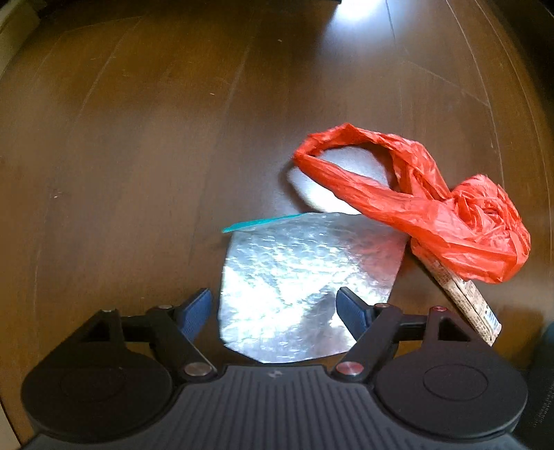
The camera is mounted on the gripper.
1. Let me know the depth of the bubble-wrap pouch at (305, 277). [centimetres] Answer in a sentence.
The estimated depth of the bubble-wrap pouch at (305, 277) from the camera is 16.3 centimetres.
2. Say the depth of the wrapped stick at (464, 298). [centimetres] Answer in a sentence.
From where the picture was taken, the wrapped stick at (464, 298) is about 16.9 centimetres away.
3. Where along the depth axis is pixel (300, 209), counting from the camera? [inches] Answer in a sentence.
Seen from the camera, pixel (300, 209) lies at a depth of 6.8 inches.
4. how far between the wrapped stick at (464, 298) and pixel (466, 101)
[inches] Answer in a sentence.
The distance separating the wrapped stick at (464, 298) and pixel (466, 101) is roughly 8.3 inches.
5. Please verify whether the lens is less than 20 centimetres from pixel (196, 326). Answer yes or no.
Yes.
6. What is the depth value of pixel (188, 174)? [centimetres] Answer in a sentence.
The estimated depth of pixel (188, 174) from the camera is 17.0 centimetres.
